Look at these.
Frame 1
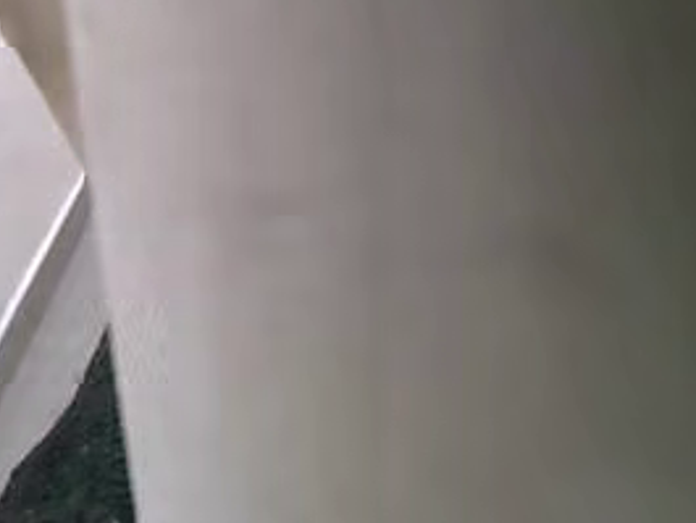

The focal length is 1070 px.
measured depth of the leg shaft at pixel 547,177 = 0.046m
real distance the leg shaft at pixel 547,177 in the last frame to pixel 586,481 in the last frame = 0.016m
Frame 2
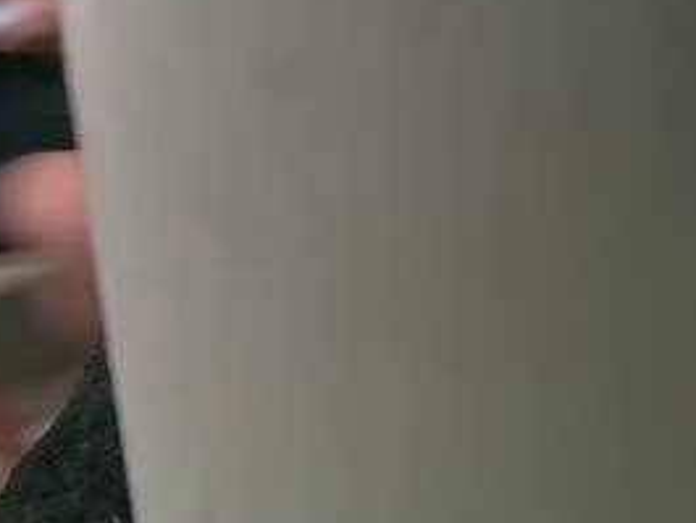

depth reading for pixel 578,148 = 0.042m
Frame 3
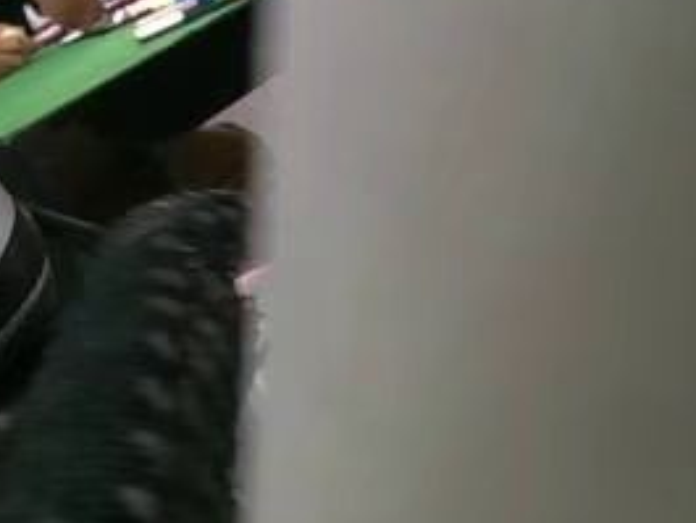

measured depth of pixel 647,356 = 0.065m
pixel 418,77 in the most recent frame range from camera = 0.083m
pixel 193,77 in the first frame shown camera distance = 0.050m
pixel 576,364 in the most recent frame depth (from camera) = 0.066m
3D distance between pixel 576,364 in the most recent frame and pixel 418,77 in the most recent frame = 0.028m
